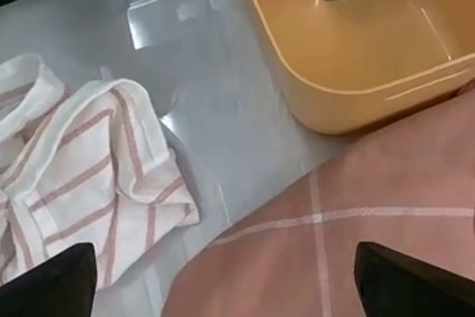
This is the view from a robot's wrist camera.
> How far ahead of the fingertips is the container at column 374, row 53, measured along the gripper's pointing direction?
Around 31.1 centimeters forward.
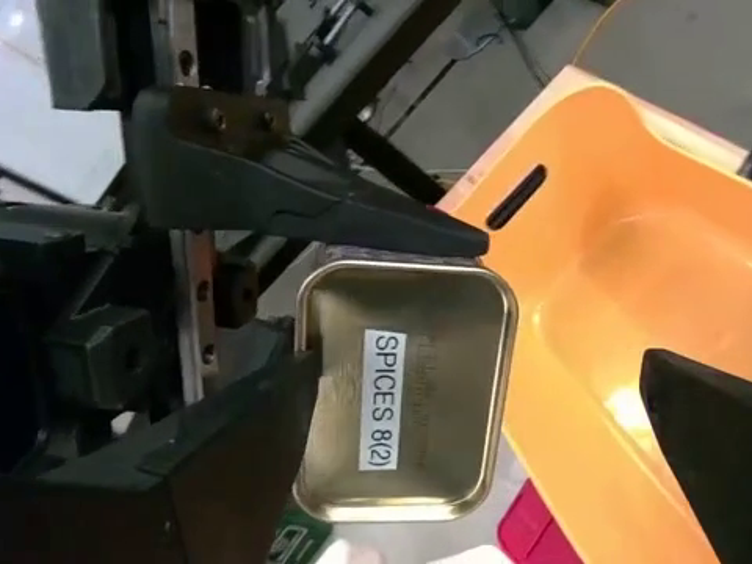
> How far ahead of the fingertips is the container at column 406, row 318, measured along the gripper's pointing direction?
Around 0.6 centimeters forward.
